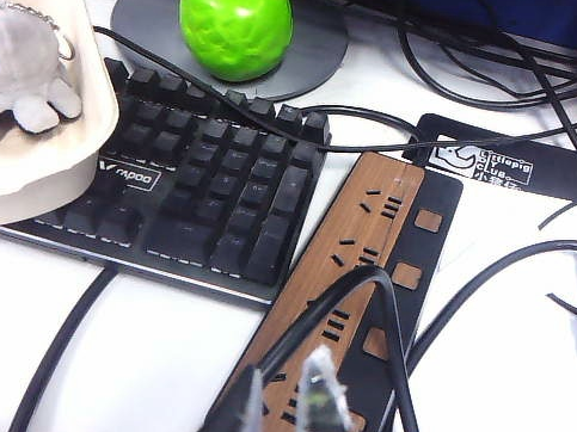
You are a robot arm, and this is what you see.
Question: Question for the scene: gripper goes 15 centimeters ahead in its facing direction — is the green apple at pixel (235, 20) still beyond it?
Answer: Yes

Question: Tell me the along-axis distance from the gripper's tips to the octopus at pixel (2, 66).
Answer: Roughly 20.2 centimeters

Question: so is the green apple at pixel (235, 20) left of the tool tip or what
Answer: Yes

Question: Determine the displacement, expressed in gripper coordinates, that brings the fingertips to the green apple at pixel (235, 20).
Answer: 6.1 centimeters left / 3.0 centimeters down / 29.4 centimeters forward

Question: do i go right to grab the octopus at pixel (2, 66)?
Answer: No

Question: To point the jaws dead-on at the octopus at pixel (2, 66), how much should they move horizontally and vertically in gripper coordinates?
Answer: 16.7 centimeters left / 2.7 centimeters down

